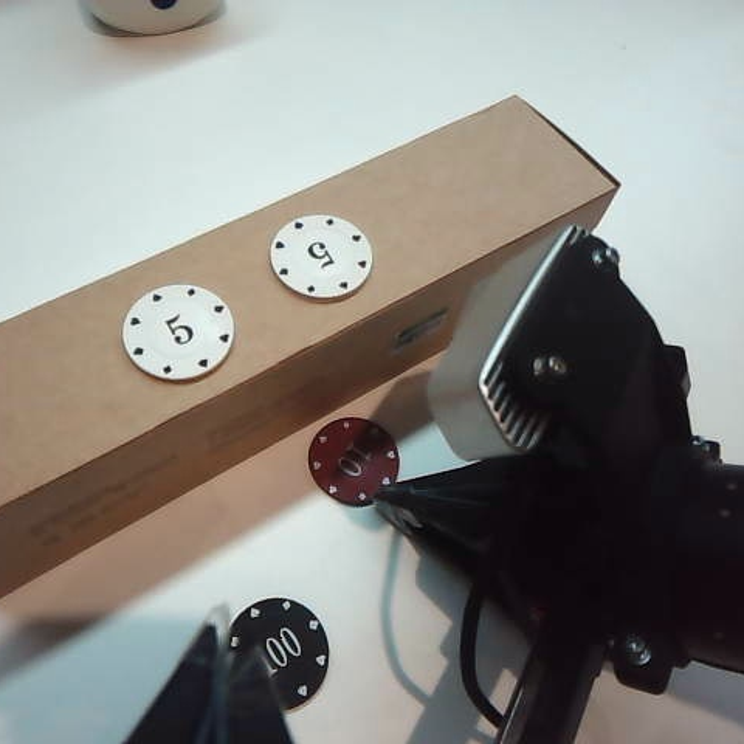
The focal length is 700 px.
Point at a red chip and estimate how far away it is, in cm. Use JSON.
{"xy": [352, 453], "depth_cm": 29.9}
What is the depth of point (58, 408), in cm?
23.1
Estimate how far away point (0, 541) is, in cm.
23.1
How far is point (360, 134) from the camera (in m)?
0.390
